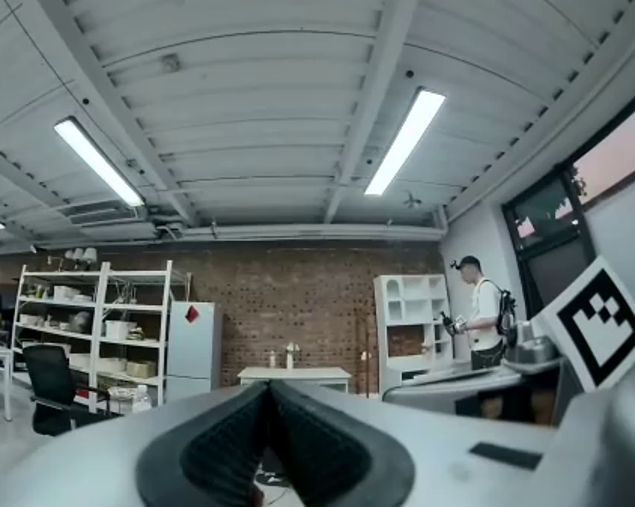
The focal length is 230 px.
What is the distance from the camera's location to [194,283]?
288.5cm

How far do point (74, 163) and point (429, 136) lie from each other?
149.17 inches

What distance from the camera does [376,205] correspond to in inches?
131.74

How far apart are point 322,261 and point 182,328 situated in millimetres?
2081

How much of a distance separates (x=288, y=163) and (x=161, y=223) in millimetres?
1944

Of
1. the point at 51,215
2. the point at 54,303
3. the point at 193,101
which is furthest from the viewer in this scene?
the point at 51,215

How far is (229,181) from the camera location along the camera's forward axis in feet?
8.001

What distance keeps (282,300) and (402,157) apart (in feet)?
7.230

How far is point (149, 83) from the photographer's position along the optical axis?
1188 mm

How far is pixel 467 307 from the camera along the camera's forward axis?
2973 millimetres

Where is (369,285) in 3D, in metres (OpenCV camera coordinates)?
(0.756, 0.449, 3.330)

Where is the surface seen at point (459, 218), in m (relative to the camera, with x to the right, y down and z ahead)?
(2.109, -0.519, 3.260)

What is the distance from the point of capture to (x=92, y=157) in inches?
47.90

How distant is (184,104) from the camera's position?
1455 mm

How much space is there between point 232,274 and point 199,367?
4.538ft

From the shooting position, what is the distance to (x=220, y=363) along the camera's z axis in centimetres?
247.6

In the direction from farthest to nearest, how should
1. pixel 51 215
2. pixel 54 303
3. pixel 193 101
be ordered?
pixel 51 215 → pixel 54 303 → pixel 193 101

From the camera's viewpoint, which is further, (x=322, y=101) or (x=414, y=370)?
(x=414, y=370)

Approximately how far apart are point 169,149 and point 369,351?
3415mm

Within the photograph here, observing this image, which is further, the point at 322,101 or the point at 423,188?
the point at 423,188

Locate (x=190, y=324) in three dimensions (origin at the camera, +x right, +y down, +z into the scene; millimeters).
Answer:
(-1359, 776, 2134)

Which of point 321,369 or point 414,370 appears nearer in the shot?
point 414,370

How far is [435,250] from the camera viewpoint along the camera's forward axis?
3.738 metres
